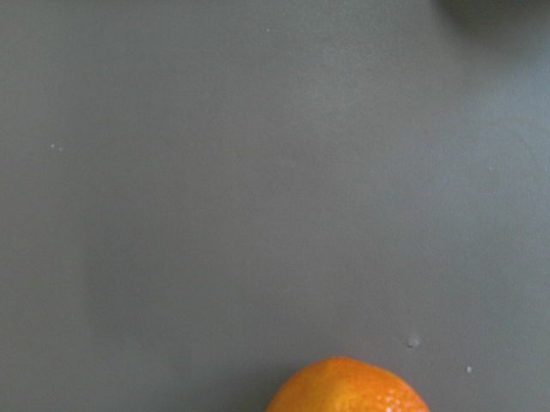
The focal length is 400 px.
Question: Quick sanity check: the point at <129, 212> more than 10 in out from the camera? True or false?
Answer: False

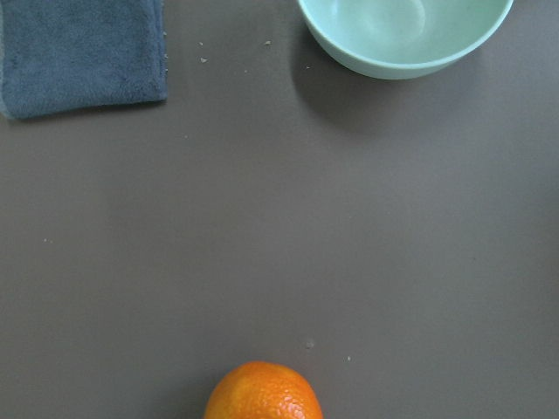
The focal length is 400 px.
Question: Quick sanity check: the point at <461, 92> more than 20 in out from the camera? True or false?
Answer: False

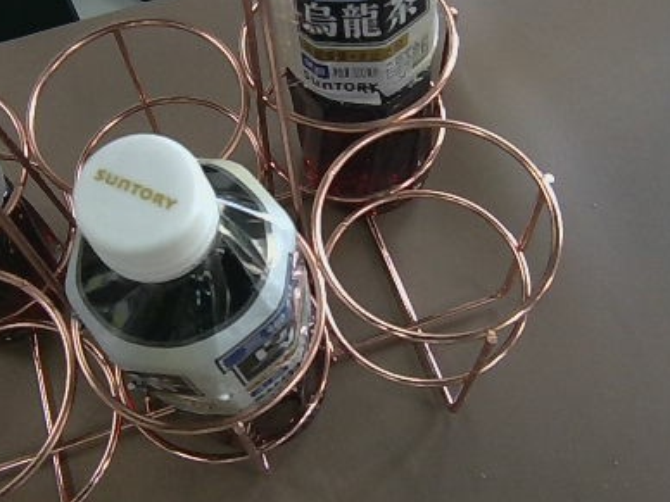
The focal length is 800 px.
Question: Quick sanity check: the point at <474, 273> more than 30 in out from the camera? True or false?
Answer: False

